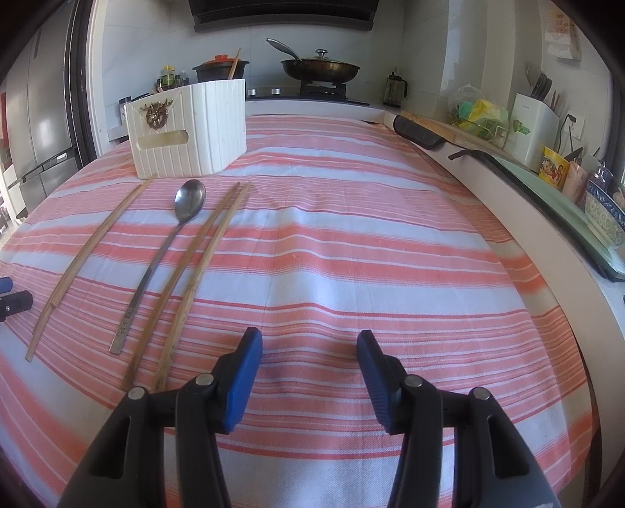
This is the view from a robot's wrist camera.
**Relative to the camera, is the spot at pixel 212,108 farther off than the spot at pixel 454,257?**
yes

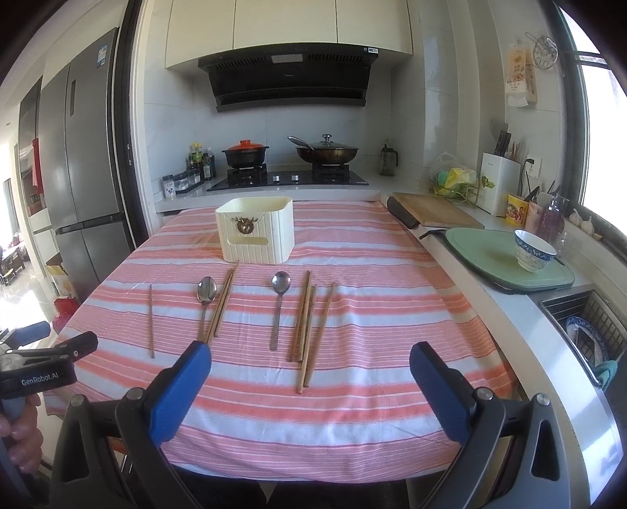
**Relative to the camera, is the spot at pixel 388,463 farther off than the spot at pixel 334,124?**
no

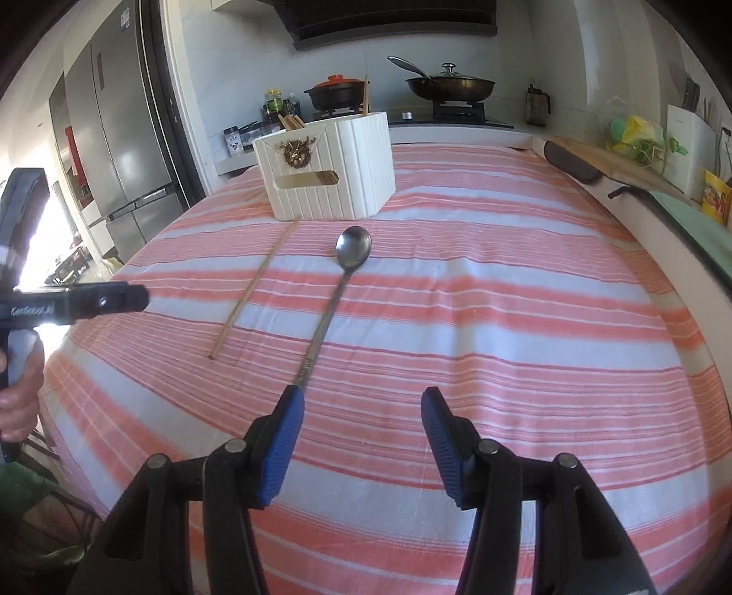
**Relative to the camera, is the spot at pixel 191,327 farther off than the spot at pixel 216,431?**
yes

